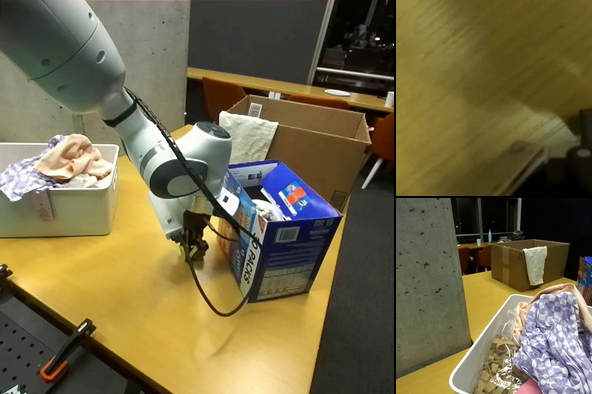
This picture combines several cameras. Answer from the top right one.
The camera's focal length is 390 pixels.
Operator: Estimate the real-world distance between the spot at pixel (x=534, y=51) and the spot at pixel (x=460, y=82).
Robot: Roughly 0.034 meters
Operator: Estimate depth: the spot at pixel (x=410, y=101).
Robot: Roughly 0.181 meters
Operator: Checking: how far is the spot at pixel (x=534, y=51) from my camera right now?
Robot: Roughly 0.170 meters
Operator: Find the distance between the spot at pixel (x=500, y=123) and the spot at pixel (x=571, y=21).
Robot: Roughly 0.056 meters
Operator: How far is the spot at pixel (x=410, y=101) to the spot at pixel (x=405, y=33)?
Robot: Roughly 0.029 meters
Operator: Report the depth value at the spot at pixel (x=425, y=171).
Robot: Roughly 0.191 meters
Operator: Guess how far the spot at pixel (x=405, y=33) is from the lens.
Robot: Roughly 0.171 meters
